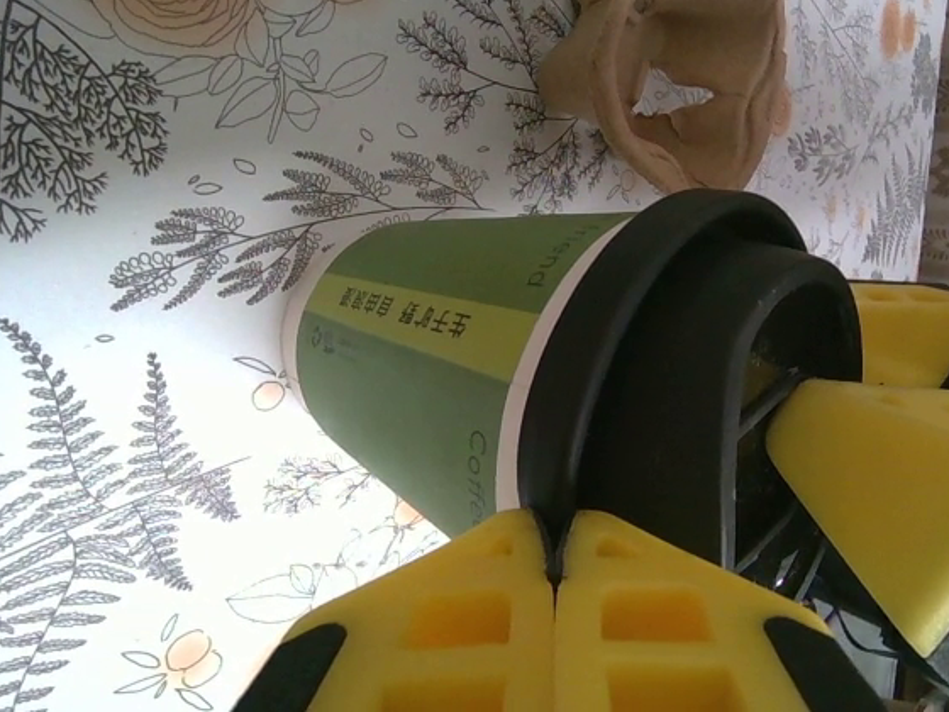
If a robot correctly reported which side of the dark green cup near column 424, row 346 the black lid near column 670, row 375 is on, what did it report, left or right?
right
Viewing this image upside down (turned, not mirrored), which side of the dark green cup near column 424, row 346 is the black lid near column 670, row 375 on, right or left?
left
